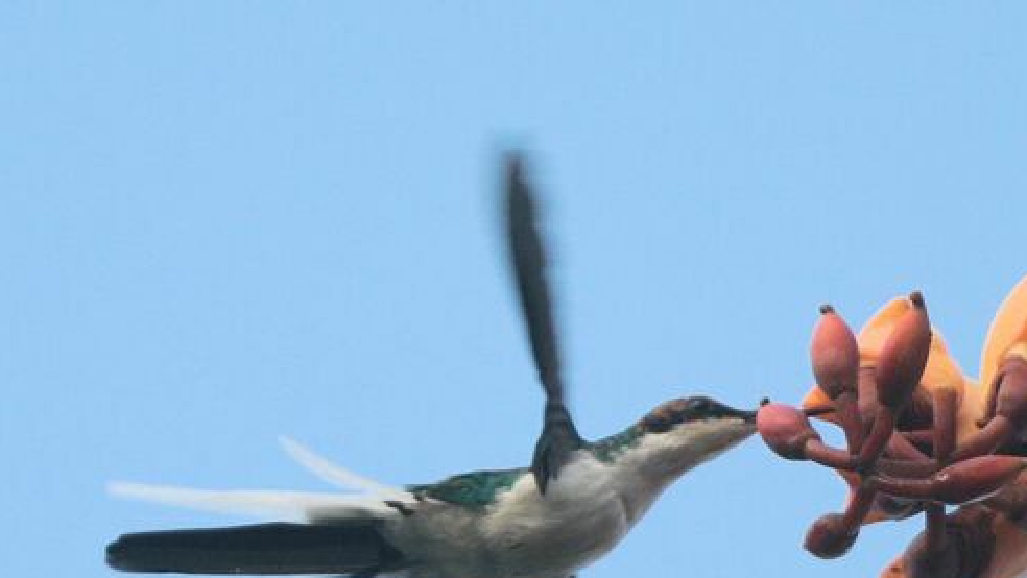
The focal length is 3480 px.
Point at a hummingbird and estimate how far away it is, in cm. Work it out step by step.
Location: (468, 522)
Edges: (115, 566), (750, 432)
Span in pixels = √((750 − 115)² + (566 − 432)²) = 649 px
Real span ≈ 12.0 cm
Depth = focal length × real span / span in pixels = 3480 × 12.0 / 649 = 64.3 cm
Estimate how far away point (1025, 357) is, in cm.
43.9
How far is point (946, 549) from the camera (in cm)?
44.6
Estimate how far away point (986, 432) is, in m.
0.44
